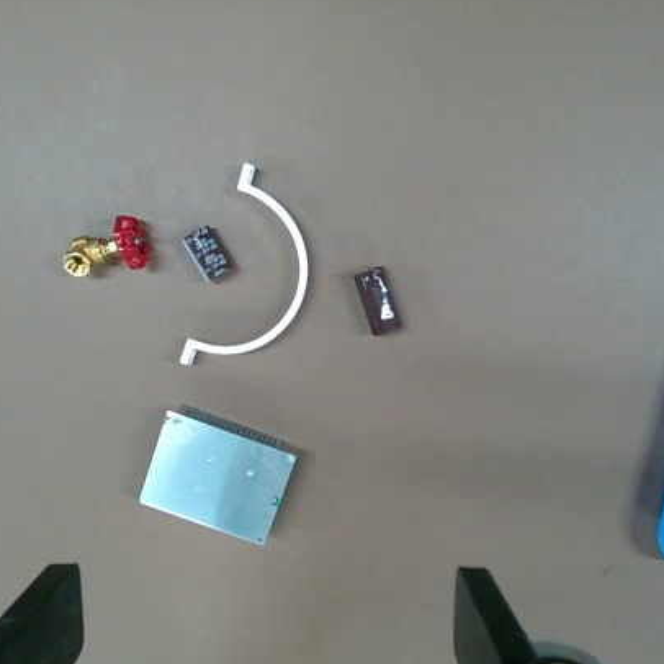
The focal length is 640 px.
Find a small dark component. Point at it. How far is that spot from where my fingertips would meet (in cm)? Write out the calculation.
Where the fingertips would meet: pixel (267, 601), depth ~ 16.4 cm
Small dark component: pixel (380, 309), depth ~ 59.5 cm
Ahead = object depth - fingertip depth = 59.5 - 16.4 = 43.1 cm
Right of the fingertips ~ 7.8 cm
Down from the fingertips ~ -11.1 cm
Distance = sqrt(ahead**2 + right**2 + down**2) = sqrt(43.1**2 + 7.8**2 + (-11.1)**2) = 45.2 cm
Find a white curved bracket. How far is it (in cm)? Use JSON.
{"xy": [246, 179], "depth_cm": 58.3}
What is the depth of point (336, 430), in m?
0.637
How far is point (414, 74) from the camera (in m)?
0.584
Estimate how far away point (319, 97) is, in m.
0.589
